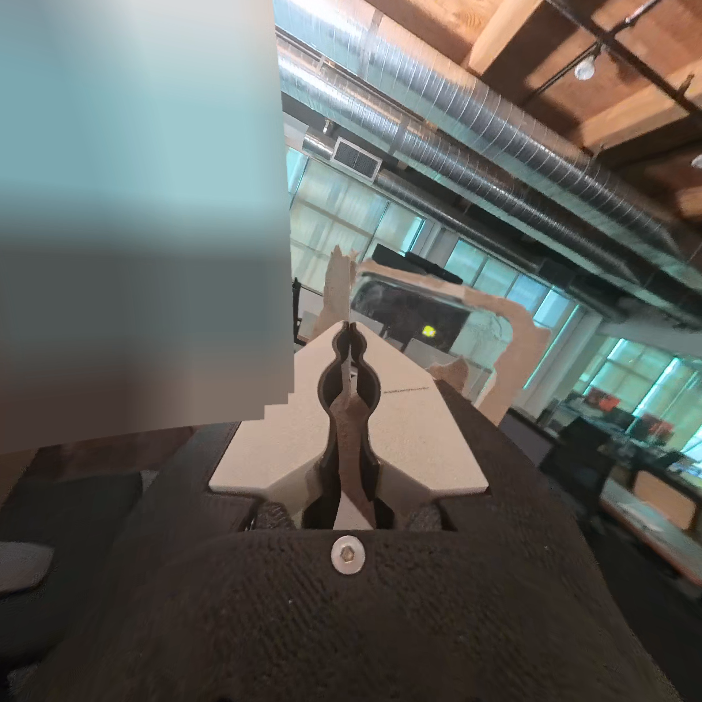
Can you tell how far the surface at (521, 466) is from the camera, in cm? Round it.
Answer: 7 cm
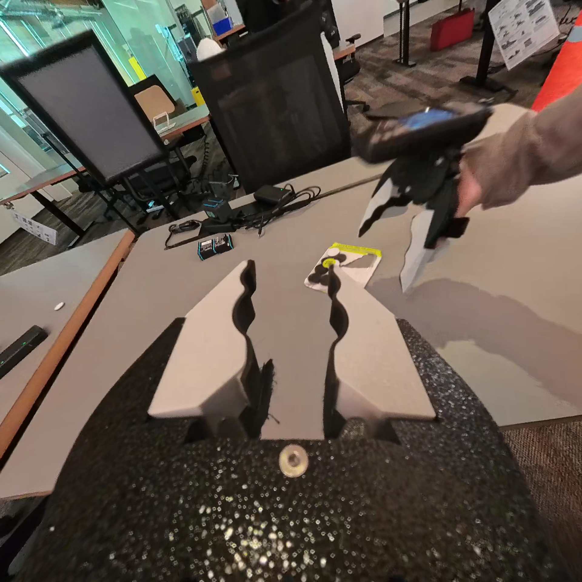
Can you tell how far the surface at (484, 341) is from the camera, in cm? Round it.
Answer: 32 cm
